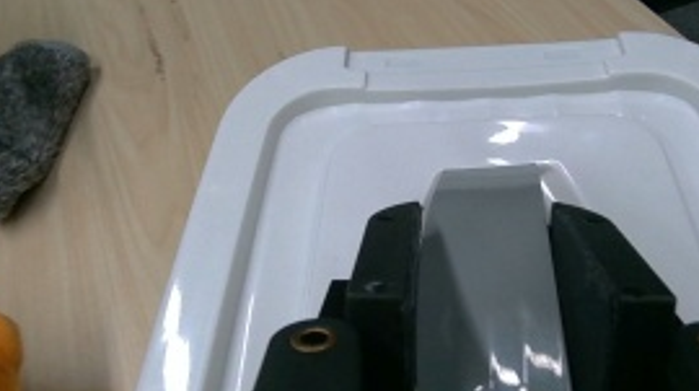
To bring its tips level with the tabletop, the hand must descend 6.3 inches.
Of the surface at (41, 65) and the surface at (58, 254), the surface at (58, 254) is lower.
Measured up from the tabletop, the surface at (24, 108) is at 0.8 inches.
